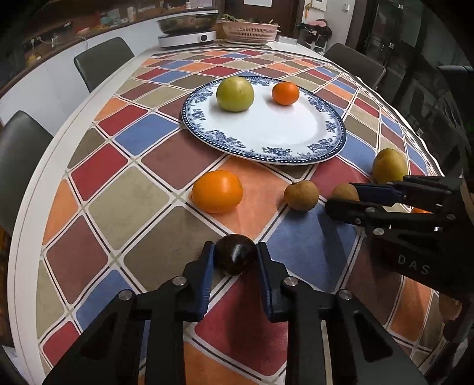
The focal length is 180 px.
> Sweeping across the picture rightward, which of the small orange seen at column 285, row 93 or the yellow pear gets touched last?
The yellow pear.
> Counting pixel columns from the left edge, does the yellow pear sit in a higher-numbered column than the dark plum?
Yes.
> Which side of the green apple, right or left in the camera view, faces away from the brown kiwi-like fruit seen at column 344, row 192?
Left.
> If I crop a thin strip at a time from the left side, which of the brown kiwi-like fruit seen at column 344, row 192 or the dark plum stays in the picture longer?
The brown kiwi-like fruit.
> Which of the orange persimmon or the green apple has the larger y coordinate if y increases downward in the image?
The orange persimmon.
